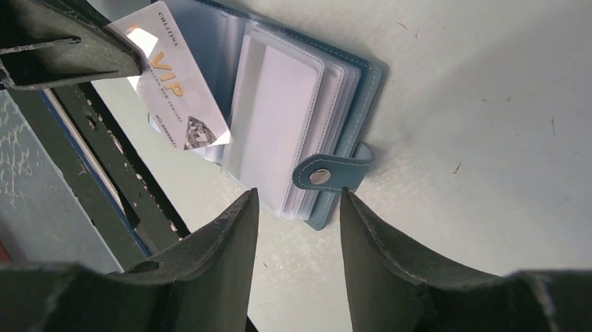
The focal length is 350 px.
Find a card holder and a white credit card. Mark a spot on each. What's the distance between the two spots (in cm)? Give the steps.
Card holder: pixel (317, 114), depth ≈ 17.3 cm
White credit card: pixel (172, 88), depth ≈ 20.7 cm
Offset across the image ≈ 8.6 cm
Depth offset = 20.7 - 17.3 = 3.4 cm
Total distance = sqrt(offset across the image^2 + depth offset^2) = sqrt(8.6^2 + 3.4^2) = 9.2 cm
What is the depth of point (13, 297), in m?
0.031
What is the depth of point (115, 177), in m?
0.325
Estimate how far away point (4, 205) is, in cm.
51.2
